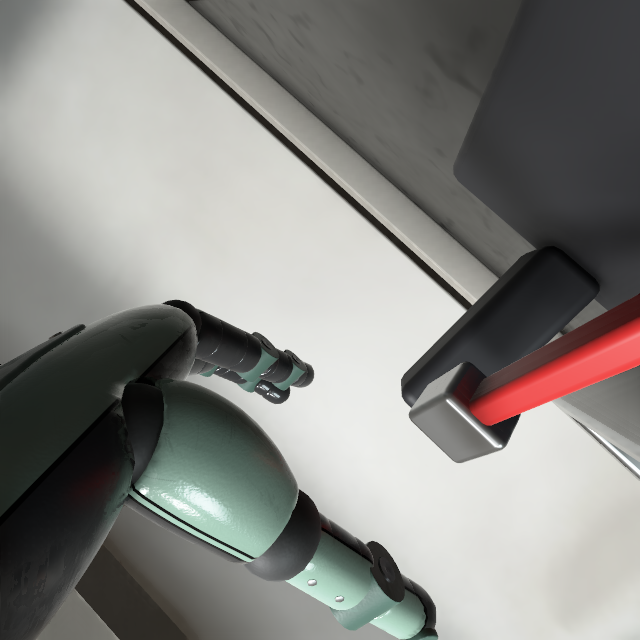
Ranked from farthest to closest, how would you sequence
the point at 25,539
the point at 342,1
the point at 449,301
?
the point at 449,301, the point at 342,1, the point at 25,539

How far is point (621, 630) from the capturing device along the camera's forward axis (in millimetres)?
566

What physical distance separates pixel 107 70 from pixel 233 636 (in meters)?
0.936

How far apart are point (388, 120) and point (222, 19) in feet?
0.915

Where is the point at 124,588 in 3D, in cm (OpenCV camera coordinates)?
(-42.6, 58.4, 90.2)

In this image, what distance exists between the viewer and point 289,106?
0.484 meters

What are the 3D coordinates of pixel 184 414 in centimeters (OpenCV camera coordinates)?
(-2.4, 1.7, 7.4)

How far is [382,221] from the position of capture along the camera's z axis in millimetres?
497

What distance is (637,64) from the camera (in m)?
0.077

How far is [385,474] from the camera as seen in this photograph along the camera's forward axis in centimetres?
61.5

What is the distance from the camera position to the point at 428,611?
0.342ft

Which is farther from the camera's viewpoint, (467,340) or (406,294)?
(406,294)

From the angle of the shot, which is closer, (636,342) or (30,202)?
(636,342)

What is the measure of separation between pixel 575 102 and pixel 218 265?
0.593 meters

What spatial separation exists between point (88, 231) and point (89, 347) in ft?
2.342

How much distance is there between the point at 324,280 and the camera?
61.7 centimetres

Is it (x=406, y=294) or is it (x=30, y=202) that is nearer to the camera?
(x=406, y=294)

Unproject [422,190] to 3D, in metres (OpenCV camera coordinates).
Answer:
(0.103, -0.130, 0.415)

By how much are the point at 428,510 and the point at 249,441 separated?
1.999 ft

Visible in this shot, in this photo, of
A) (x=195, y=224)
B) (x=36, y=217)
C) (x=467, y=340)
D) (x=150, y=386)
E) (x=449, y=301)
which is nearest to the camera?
(x=150, y=386)

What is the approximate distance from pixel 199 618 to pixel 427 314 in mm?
617

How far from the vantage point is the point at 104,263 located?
0.683 m

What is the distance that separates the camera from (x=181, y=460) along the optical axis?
7.1 centimetres
